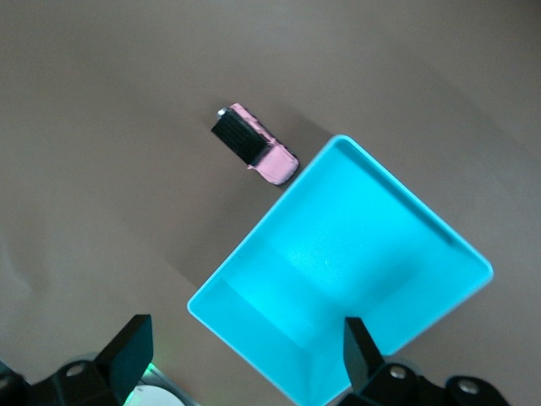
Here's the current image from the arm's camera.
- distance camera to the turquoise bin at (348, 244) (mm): 465
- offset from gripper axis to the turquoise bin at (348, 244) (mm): right by 121 and down by 33
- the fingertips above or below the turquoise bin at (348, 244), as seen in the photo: below
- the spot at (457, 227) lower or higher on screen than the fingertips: higher
